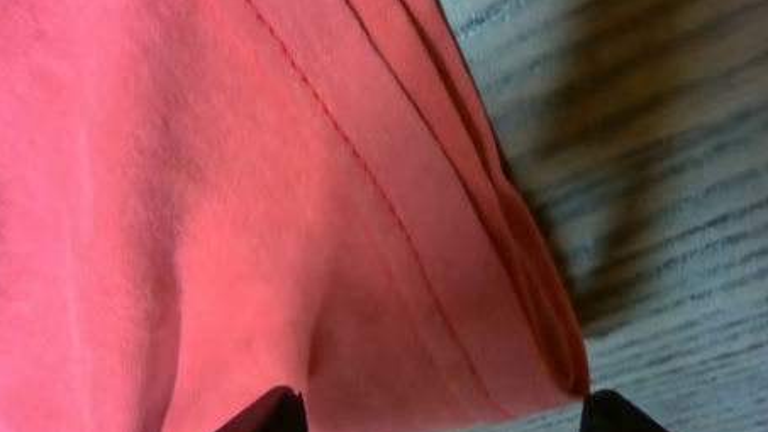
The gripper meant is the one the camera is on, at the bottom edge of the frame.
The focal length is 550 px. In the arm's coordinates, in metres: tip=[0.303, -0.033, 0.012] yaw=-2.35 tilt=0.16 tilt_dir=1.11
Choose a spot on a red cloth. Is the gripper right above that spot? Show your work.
Red cloth: pixel (217, 221)
Where the gripper would land: (452, 358)
Error right in the image ≈ -0.046 m
Error up in the image ≈ 0.026 m
Image right, in the arm's axes = (cos(yaw), sin(yaw)) = (cos(-2.35), sin(-2.35)) = (-0.703, -0.711)
Image up, in the arm's axes = (-sin(yaw), cos(yaw)) = (0.711, -0.703)
Move = error right × image right + error up × image up = -0.046 × (-0.703, -0.711) + 0.026 × (0.711, -0.703) = (0.051, 0.014) m
New position = tip + move = (0.303, -0.033) + (0.051, 0.014) = (0.354, -0.019) m
Length of the move = √(0.051² + 0.014²) = 0.053 m
Lined up (within 0.02 m)? 0.053 ≥ 0.02, so no
